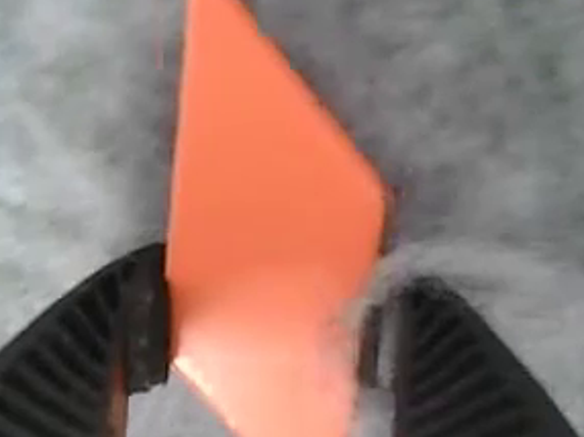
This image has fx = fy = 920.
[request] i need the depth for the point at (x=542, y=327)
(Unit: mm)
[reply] About 127 mm
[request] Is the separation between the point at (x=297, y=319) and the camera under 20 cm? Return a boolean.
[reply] True
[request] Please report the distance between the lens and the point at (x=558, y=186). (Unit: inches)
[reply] About 4.7 in
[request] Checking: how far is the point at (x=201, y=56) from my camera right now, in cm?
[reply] About 11.2 cm
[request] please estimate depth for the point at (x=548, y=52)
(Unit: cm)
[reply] About 11.4 cm
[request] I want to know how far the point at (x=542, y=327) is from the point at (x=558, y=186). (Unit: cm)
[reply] About 2.0 cm
